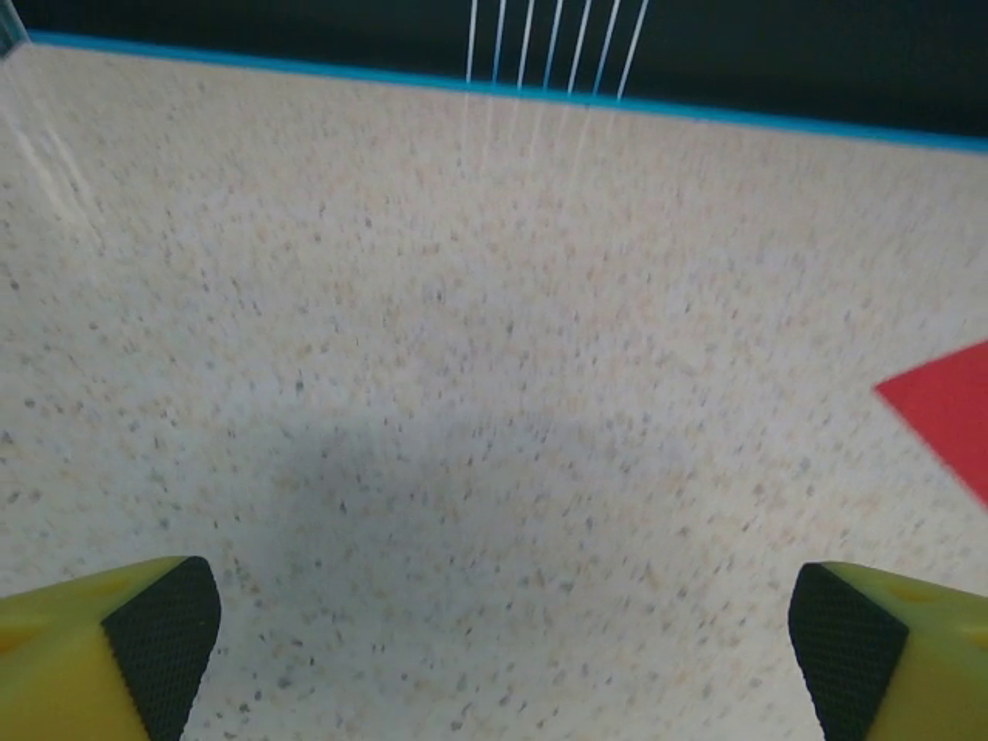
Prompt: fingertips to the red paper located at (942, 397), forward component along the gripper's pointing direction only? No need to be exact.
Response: 181 millimetres

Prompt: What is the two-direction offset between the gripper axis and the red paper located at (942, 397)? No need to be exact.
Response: right 207 millimetres, down 67 millimetres

